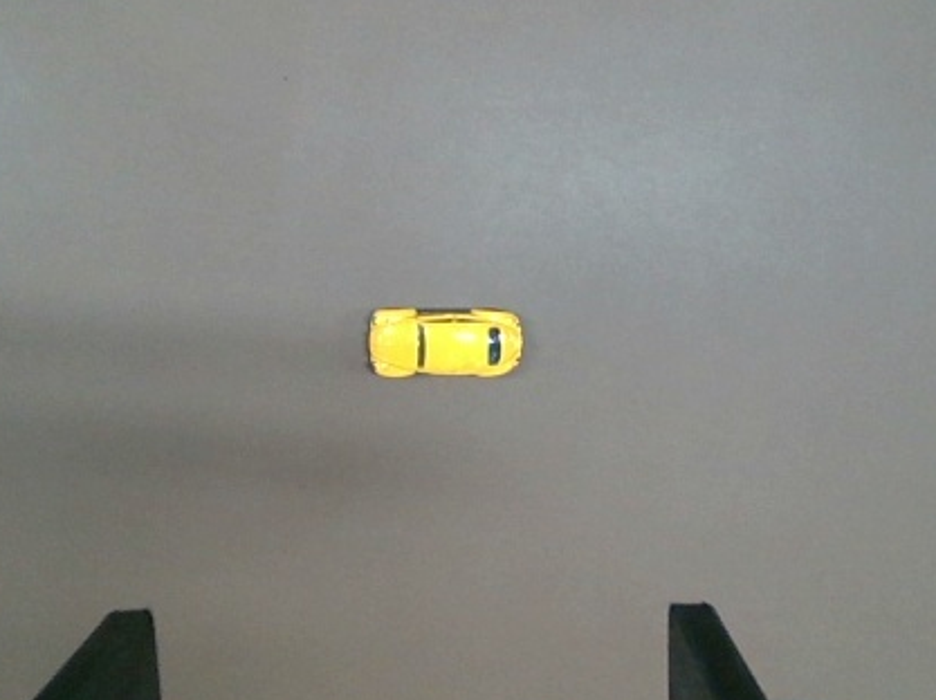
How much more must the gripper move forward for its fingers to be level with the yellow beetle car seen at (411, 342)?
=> Depth-wise, along the approach, the yellow beetle car seen at (411, 342) lies in front of the fingers by 44.1 centimetres.
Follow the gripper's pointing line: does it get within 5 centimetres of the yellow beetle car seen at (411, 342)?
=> yes
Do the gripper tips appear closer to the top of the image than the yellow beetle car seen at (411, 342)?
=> No.
